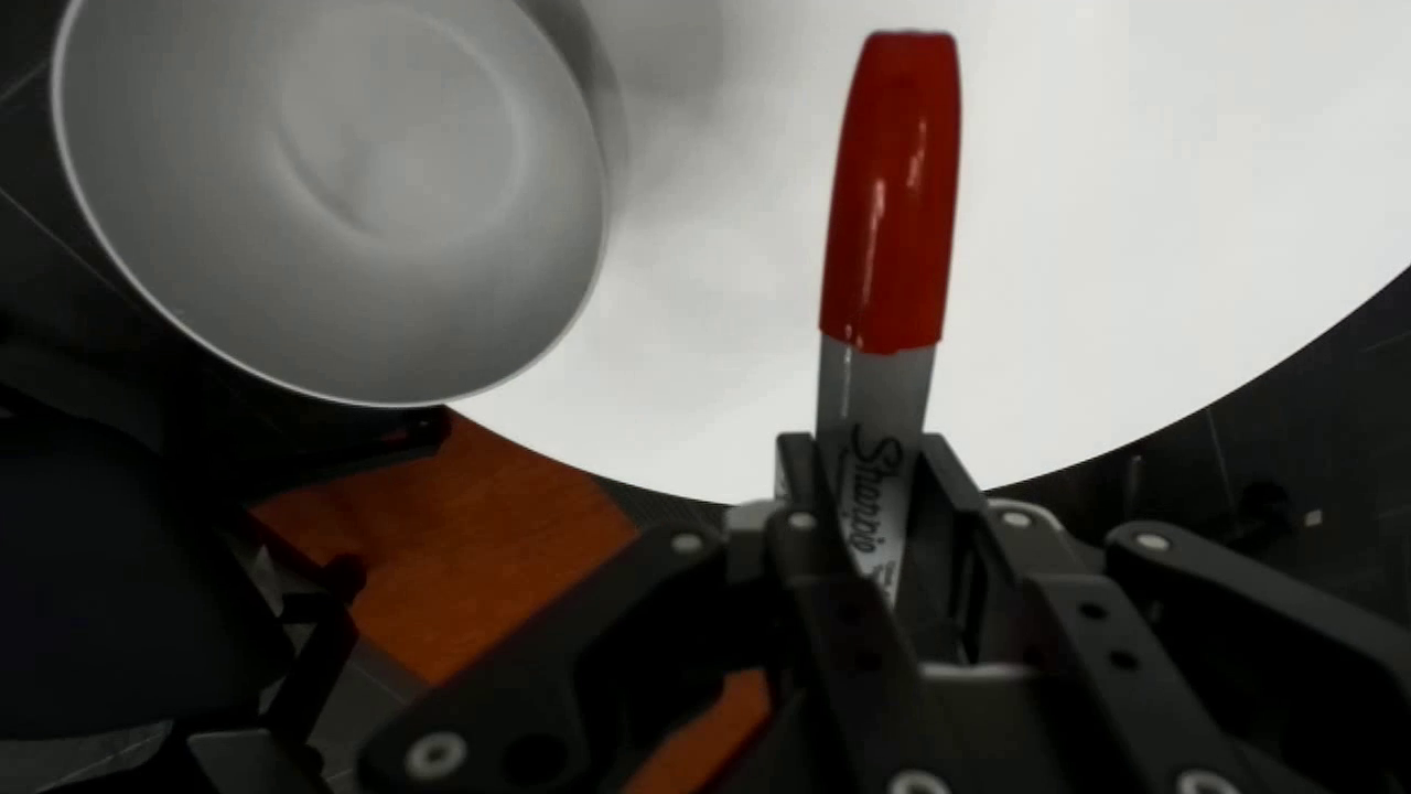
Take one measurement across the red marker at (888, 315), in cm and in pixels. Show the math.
Real size ≈ 2.2 cm
Edges: (821, 309), (943, 321)
Apparent size = √((943 - 821)² + (321 - 309)²) = 123 px
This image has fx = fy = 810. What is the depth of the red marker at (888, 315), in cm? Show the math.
Depth = focal length × real size / apparent size = 810 × 2.2 / 123 = 14.5 cm
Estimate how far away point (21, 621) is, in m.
0.86
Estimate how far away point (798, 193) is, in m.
0.35
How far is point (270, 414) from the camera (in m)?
1.37
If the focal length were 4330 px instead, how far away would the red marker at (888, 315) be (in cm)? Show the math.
Depth = focal length × real size / apparent size = 4330 × 2.2 / 123 = 77.4 cm
